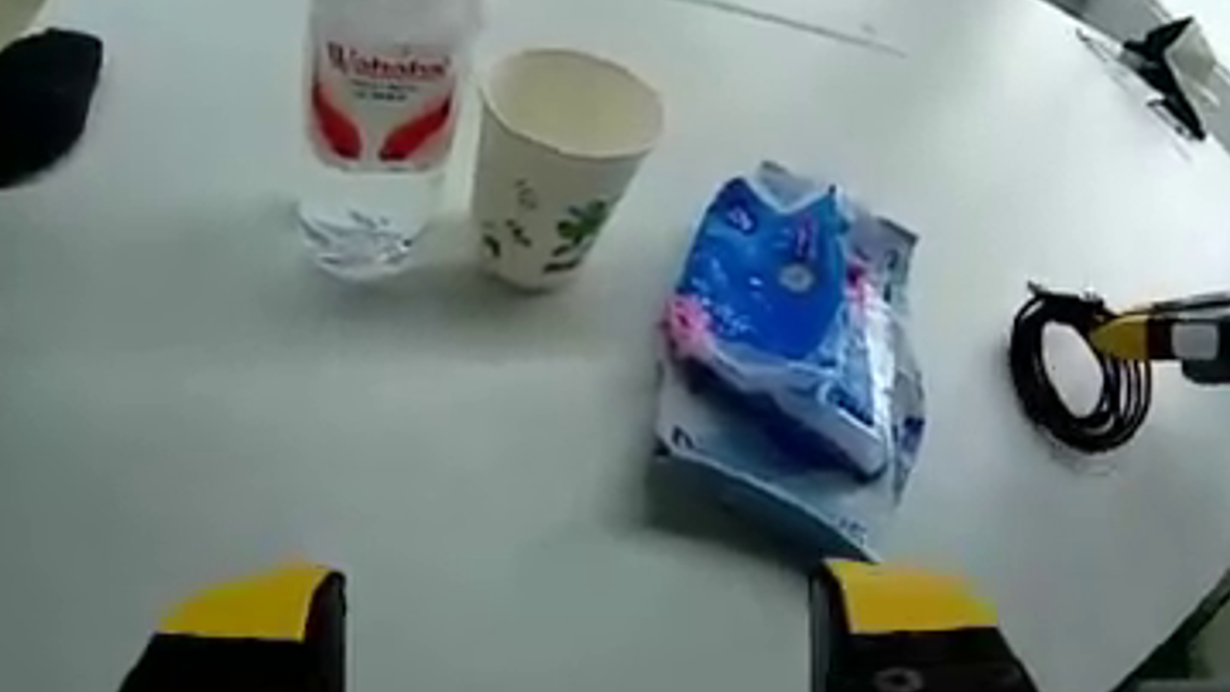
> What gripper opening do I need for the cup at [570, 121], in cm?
Best guess: 5.5 centimetres.
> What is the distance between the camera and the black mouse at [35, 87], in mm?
Estimated at 256 millimetres.
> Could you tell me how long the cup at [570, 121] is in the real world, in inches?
It's 3.7 inches long.
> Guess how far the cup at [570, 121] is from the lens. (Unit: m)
Estimated at 0.291 metres.
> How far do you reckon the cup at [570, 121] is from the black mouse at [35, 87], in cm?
Close to 24.9 centimetres.
